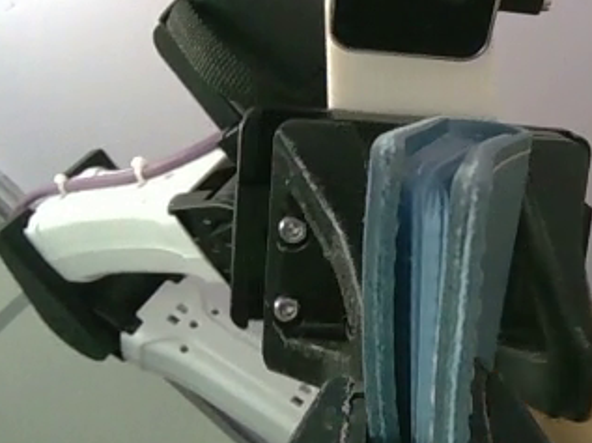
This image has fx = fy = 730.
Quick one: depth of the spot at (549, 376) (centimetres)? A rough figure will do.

Depth: 14 centimetres.

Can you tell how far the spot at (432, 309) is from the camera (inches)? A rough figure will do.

Looks like 3 inches.

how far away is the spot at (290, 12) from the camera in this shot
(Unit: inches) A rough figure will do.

Roughly 10 inches.

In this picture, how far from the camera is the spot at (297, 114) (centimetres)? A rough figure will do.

Its depth is about 20 centimetres.

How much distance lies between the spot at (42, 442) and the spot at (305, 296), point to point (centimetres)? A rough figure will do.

91 centimetres or so.

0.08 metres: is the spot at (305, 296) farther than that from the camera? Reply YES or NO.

YES

